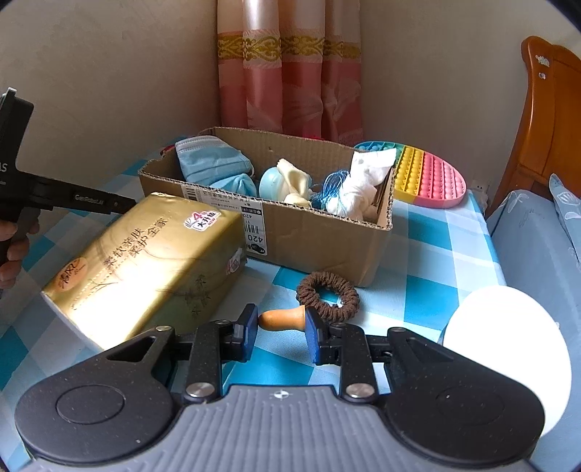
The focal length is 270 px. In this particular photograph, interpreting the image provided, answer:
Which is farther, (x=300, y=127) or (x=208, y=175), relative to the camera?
(x=300, y=127)

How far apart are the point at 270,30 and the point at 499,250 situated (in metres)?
0.920

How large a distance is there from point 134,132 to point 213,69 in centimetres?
27.2

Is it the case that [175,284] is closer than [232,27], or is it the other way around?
[175,284]

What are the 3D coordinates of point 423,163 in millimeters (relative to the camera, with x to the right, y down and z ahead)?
(236, -144, 394)

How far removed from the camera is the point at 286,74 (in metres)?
0.500

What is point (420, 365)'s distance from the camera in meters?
0.065

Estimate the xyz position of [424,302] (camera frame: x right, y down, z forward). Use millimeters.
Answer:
(122, 45, 207)

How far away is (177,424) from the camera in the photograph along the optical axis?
4.4 centimetres

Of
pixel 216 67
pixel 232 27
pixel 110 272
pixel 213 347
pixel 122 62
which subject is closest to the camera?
pixel 213 347

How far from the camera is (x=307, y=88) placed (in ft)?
1.697

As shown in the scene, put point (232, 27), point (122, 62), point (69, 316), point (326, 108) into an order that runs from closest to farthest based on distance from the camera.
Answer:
point (69, 316) < point (122, 62) < point (232, 27) < point (326, 108)

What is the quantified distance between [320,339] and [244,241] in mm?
130

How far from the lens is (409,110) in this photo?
0.853 m

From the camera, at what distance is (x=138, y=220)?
0.184 m

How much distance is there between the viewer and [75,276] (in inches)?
5.50

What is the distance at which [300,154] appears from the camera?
0.296 metres

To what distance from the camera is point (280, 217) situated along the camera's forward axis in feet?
0.643

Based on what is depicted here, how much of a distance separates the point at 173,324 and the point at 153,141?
426 millimetres

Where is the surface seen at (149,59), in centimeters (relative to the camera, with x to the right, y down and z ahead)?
(-23.6, -33.8, 34.8)

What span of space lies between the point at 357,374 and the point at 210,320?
148 mm

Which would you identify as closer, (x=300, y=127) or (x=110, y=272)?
(x=110, y=272)

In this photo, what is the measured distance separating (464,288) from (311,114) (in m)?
0.503
